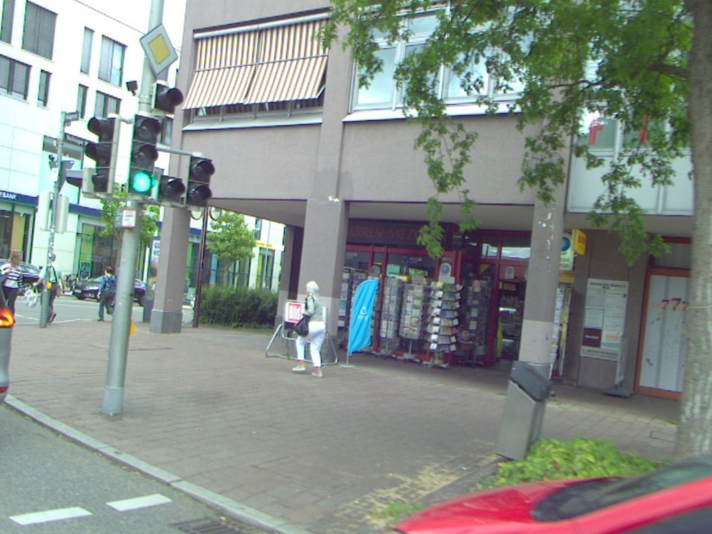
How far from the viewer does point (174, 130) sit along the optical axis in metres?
16.7

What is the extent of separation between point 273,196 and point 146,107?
7.71 metres

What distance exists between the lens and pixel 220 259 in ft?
158

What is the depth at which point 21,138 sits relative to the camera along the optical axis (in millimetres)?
39789

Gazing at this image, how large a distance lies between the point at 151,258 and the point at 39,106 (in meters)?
25.4

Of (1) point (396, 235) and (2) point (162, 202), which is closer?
(2) point (162, 202)

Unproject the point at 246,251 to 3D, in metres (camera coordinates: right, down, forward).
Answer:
(-7.94, -1.03, 48.91)

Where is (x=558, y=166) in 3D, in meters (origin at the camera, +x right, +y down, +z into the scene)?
(2.53, -1.21, 8.76)

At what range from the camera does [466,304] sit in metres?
16.8

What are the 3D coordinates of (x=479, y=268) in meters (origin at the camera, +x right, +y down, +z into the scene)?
(2.97, 0.04, 16.72)

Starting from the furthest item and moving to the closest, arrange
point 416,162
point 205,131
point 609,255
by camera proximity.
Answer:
point 205,131 → point 609,255 → point 416,162

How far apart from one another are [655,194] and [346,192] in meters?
5.78

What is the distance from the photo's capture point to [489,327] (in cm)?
1626

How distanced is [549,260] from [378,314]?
5.32 m

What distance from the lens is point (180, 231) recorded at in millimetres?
16772

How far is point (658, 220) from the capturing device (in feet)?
40.8

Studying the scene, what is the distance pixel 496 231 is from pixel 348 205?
4.24 m

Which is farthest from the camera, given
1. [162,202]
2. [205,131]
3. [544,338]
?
[205,131]

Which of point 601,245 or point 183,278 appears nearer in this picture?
point 601,245

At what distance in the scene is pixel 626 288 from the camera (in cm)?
1430

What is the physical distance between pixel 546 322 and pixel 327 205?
5063 millimetres

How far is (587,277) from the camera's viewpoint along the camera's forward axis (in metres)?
14.7

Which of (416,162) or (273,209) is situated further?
(273,209)
